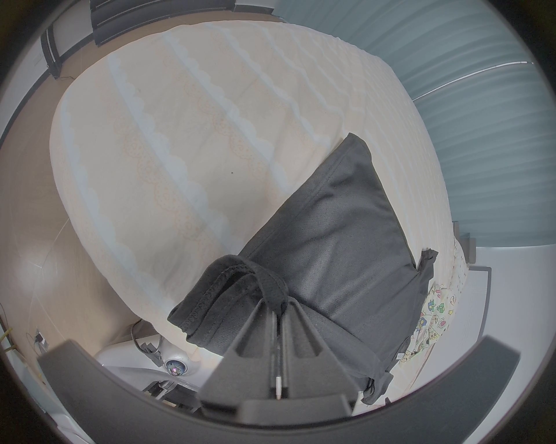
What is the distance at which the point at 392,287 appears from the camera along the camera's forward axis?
22.2cm

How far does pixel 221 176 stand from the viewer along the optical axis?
121mm

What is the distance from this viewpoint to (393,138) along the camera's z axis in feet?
0.929

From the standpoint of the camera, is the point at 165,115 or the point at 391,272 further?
the point at 391,272

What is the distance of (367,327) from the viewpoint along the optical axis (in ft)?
0.631

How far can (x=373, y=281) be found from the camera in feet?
0.620

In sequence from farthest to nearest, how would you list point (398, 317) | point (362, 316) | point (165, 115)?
point (398, 317) → point (362, 316) → point (165, 115)

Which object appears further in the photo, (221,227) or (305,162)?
(305,162)

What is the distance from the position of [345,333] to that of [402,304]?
20.9 centimetres

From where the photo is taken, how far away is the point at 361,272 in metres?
0.177

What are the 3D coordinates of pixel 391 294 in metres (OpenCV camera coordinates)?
(0.215, 0.137, 0.222)

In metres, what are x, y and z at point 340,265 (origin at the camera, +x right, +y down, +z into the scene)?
(0.074, 0.050, 0.162)

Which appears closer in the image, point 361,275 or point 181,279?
point 181,279

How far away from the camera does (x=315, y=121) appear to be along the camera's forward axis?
171mm

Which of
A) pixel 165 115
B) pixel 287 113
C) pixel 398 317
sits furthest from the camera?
pixel 398 317

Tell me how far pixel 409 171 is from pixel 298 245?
401 mm

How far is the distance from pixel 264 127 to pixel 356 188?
13.0 centimetres

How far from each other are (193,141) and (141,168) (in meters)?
0.050

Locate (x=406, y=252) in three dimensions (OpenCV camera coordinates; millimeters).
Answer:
(259, 61, 239)

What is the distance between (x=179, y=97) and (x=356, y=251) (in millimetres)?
261

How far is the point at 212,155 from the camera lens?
0.388ft

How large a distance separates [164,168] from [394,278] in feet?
1.193

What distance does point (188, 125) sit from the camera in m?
0.109
